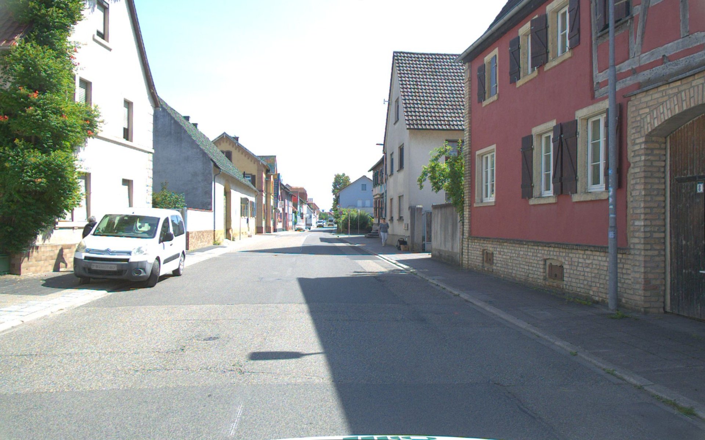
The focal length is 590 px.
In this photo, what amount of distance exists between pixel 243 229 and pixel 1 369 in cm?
4504

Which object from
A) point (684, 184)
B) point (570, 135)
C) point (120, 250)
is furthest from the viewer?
point (120, 250)

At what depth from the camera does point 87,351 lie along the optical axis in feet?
22.9

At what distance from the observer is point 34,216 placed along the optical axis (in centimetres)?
1435

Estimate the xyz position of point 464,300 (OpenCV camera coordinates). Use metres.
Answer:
(2.10, 1.59, 11.72)

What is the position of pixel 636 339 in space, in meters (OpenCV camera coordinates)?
(3.51, 1.49, 7.48)

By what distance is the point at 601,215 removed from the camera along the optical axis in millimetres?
10743

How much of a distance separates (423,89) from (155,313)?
2470 cm

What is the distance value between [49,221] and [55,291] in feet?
10.2

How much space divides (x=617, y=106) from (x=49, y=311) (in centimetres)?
994

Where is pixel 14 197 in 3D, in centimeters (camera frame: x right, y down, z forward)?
(-820, -43, 1412)

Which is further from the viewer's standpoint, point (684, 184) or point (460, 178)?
point (460, 178)

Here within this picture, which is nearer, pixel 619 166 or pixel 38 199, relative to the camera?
pixel 619 166

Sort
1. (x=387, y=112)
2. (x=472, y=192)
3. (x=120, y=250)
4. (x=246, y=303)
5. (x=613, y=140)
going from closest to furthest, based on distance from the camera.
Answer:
1. (x=613, y=140)
2. (x=246, y=303)
3. (x=120, y=250)
4. (x=472, y=192)
5. (x=387, y=112)

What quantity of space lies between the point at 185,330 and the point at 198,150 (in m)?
28.3

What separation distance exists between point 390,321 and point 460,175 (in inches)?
391

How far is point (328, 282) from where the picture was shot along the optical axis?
14791 millimetres

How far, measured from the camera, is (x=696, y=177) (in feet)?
28.3

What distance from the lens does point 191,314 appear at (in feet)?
31.5

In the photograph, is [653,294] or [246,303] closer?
[653,294]

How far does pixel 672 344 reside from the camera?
7234mm

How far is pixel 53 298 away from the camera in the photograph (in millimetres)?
11249

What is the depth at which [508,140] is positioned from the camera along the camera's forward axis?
15.3 m
